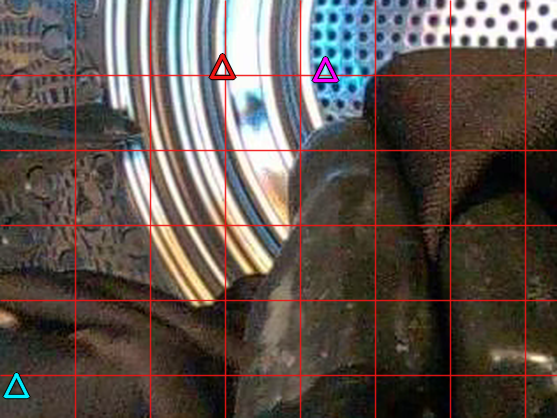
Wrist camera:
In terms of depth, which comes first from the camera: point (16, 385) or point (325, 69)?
point (16, 385)

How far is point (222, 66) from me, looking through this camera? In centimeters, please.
55.5 centimeters

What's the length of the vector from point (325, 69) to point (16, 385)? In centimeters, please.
48.3 centimeters

